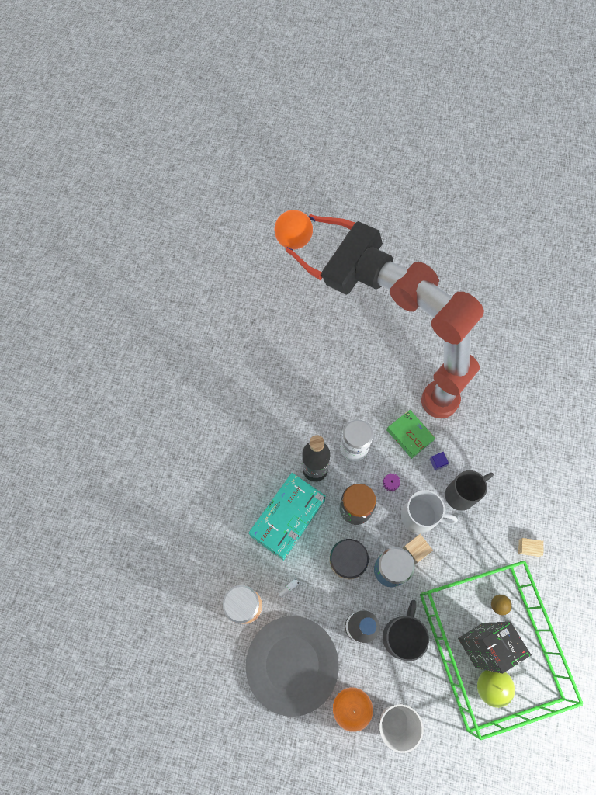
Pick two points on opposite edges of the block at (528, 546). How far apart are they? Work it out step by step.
Actual size ≈ 5.2 cm
Edge pixels: (518, 545), (542, 548)
Apparent size = √((542 - 518)² + (548 - 545)²) = 24 px
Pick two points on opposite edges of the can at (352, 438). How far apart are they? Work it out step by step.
Actual size ≈ 6.2 cm
Edge pixels: (342, 435), (369, 444)
Apparent size = √((369 - 342)² + (444 - 435)²) = 28 px
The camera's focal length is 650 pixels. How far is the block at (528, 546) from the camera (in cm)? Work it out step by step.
Depth = focal length · actual size / apparent size = 650 · 5.2 / 24 = 140.8 cm
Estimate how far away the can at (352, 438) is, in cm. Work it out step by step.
Depth = focal length · actual size / apparent size = 650 · 6.2 / 28 = 143.9 cm
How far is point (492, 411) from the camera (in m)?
1.569
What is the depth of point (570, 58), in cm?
193.5
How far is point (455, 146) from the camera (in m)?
1.833
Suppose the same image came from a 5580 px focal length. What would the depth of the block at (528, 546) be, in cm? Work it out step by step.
Depth = focal length · actual size / apparent size = 5580 · 5.2 / 24 = 1209.0 cm
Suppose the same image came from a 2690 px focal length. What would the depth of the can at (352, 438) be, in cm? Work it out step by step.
Depth = focal length · actual size / apparent size = 2690 · 6.2 / 28 = 595.6 cm
